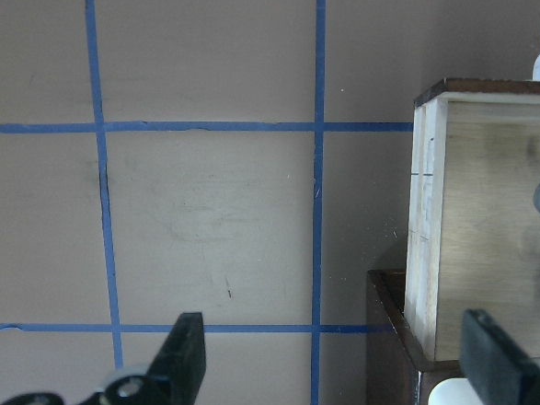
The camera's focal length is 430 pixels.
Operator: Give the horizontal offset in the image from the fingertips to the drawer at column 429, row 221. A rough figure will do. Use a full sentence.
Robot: Seen from the wrist camera, the drawer at column 429, row 221 is offset from the fingertips by 81 millimetres to the right.
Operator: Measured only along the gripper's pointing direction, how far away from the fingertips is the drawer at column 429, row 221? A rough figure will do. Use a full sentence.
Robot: Moving straight along its axis, the tool tip reaches the level of the drawer at column 429, row 221 after 171 millimetres.
